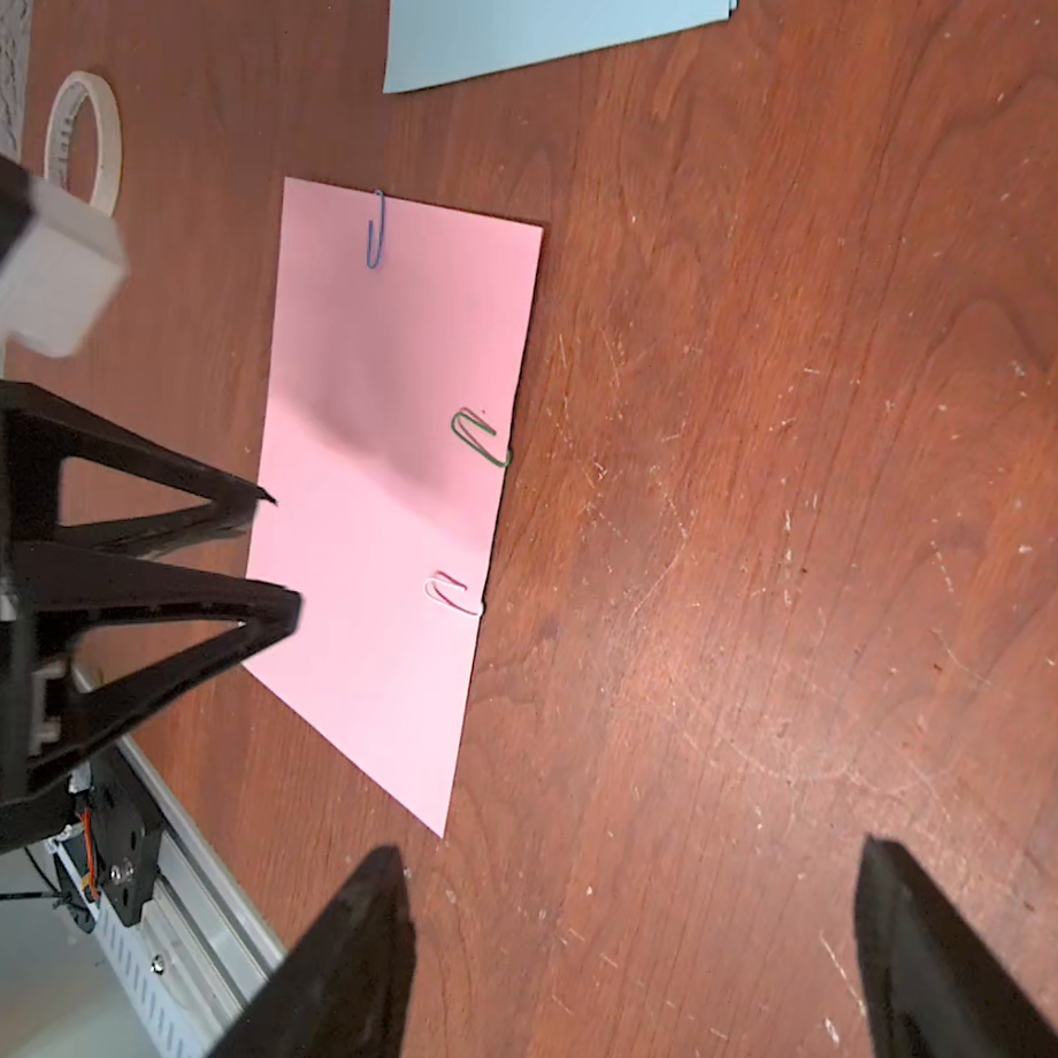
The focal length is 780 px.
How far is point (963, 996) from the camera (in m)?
0.07
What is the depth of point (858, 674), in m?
0.19
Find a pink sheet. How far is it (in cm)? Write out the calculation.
Location: (398, 344)
Endpoints: (332, 742), (414, 202)
Apparent span = √((414 - 332)² + (742 - 202)²) = 546 px
True span ≈ 20.5 cm
Distance from the camera = focal length · true span / apparent span = 780 · 20.5 / 546 = 29.3 cm
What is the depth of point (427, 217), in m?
0.28
